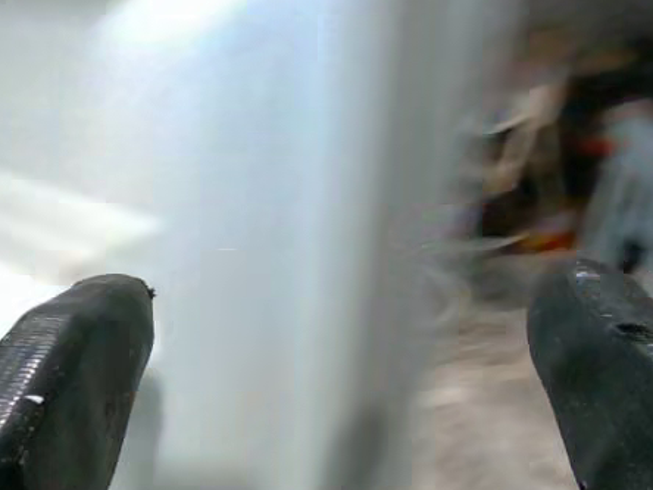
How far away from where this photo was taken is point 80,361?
6.6 cm

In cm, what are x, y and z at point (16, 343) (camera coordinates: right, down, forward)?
(-3.6, 1.1, 6.8)

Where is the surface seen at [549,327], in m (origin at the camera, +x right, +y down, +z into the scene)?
(0.034, 0.013, 0.093)

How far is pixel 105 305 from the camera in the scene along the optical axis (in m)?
0.08

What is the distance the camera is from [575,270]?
0.273ft

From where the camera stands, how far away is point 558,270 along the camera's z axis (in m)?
0.09

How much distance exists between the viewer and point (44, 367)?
63 mm

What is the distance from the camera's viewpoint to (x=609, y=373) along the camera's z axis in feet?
0.26

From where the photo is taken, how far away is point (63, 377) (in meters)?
0.06

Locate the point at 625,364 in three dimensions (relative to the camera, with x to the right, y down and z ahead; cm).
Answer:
(3.8, 1.5, 7.7)

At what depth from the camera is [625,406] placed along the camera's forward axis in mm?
76

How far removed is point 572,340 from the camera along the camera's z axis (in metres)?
0.09
